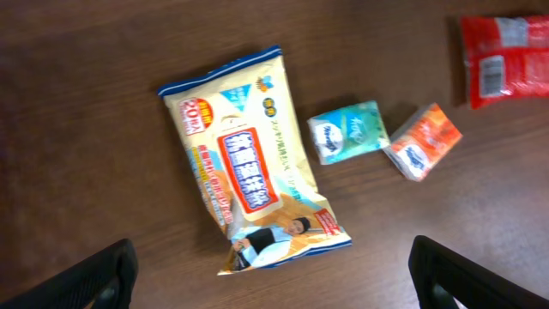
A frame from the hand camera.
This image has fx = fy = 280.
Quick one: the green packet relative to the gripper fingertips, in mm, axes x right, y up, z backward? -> (80, 62, -204)
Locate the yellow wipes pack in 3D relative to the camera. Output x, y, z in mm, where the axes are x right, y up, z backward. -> (-46, 50, -284)
